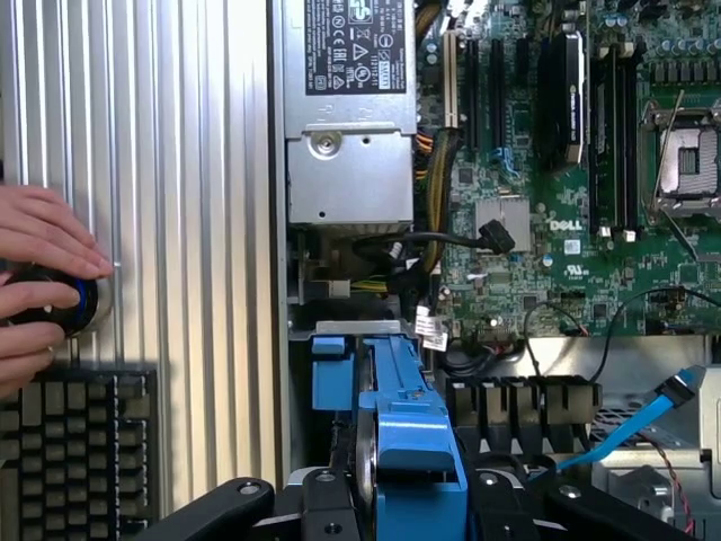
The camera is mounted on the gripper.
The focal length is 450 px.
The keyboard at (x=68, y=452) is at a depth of 36.6cm.
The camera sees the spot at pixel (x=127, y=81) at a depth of 39.6cm.
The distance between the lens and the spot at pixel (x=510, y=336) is 36.8cm.
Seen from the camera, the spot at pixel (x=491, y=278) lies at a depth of 37.0cm.
